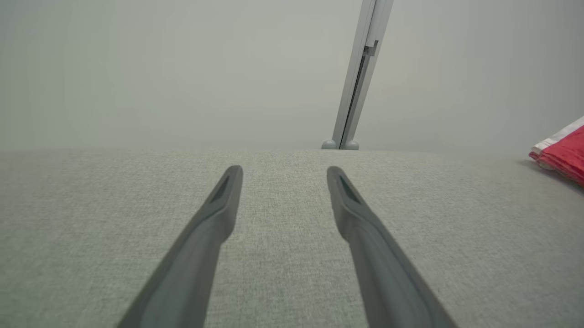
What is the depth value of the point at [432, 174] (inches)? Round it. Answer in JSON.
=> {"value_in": 11}
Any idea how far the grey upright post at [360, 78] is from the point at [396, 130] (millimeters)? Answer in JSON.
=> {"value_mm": 201}
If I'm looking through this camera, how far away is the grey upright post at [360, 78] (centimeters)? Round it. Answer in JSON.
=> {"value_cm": 57}
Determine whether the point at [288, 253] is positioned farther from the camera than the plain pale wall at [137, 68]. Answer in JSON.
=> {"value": false}
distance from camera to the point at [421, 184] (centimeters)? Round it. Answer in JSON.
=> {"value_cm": 26}
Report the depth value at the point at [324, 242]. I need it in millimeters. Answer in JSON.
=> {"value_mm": 169}
